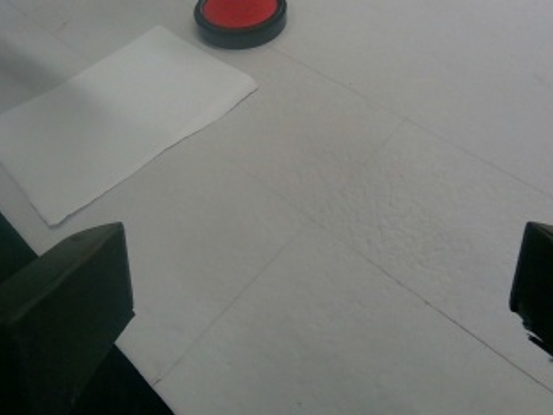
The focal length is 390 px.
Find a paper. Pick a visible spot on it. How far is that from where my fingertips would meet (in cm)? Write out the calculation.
Where the fingertips would meet: at (314, 241), depth: about 11.2 cm
Paper: at (77, 137), depth: about 24.1 cm
Forward = object depth - fingertip depth = 24.1 - 11.2 = 12.9 cm
Right of the fingertips: about -13.9 cm
Down from the fingertips: about -5.6 cm
Straight-line distance = sqrt(forward^2 + right^2 + down^2) = sqrt(12.9^2 + (-13.9)^2 + (-5.6)^2) = 19.8 cm
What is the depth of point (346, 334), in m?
0.173
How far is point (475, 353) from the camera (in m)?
0.165
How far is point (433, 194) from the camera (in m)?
0.208
